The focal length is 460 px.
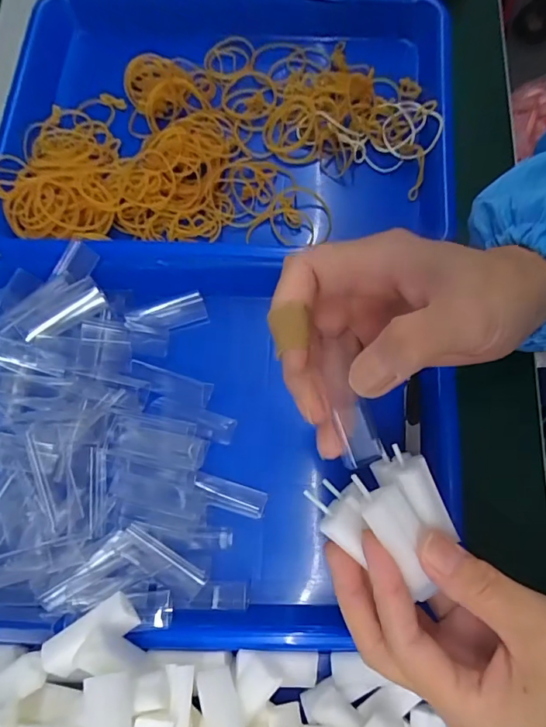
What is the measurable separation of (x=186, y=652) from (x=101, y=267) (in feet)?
0.839

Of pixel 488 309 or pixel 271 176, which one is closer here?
pixel 488 309

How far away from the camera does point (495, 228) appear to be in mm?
239

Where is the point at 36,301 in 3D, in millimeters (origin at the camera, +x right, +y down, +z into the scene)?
(-149, -32, 325)

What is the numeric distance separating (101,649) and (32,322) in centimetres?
20.9

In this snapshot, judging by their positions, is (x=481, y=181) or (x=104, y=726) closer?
(x=104, y=726)

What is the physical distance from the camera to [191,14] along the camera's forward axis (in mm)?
445

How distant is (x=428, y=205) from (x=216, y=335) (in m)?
0.186

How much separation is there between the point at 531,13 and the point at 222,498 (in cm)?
166.3

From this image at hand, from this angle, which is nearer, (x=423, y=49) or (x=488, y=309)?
(x=488, y=309)

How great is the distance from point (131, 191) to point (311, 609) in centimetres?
31.4

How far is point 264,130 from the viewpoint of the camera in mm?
400

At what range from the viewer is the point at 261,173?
0.378 m

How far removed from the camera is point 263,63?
1.421 feet

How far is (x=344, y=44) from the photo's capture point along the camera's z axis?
1.391ft

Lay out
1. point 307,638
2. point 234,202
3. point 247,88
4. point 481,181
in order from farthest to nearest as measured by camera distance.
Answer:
point 481,181, point 247,88, point 234,202, point 307,638

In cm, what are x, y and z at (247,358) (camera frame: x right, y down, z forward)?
(-1.6, 0.3, 34.1)

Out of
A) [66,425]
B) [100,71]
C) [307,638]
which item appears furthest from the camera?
[100,71]

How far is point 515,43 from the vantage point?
4.341 ft

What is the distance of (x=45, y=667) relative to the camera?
216mm

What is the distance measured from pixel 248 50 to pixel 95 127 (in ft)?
0.466

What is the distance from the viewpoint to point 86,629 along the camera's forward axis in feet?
0.723

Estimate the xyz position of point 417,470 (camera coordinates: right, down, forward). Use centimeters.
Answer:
(6.6, 5.0, 19.3)
